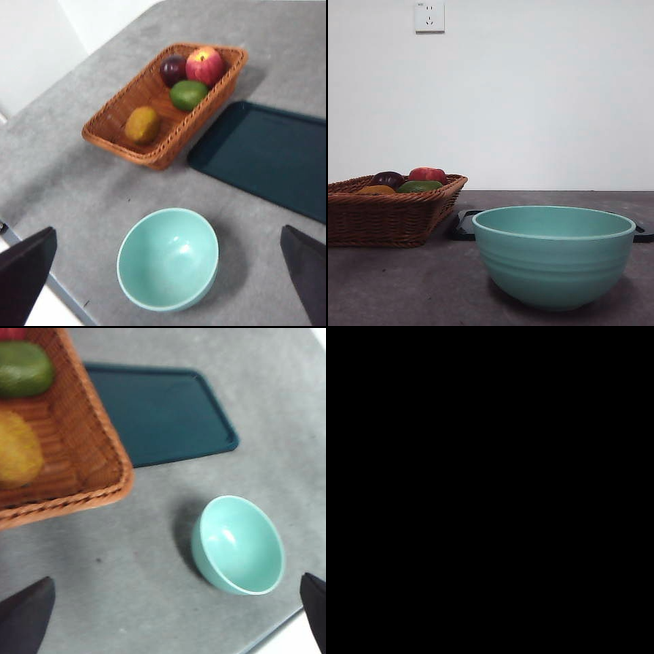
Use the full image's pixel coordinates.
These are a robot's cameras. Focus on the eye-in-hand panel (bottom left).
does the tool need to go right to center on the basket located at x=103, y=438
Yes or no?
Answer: No.
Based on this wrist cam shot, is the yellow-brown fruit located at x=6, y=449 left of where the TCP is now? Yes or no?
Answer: Yes.
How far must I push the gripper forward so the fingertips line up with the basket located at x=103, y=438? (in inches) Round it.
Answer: 9
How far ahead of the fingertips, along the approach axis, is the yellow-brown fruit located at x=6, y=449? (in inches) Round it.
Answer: 7
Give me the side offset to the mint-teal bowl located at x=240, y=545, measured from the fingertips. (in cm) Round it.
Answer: 8 right
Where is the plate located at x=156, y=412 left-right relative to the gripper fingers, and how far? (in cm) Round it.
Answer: 3 left
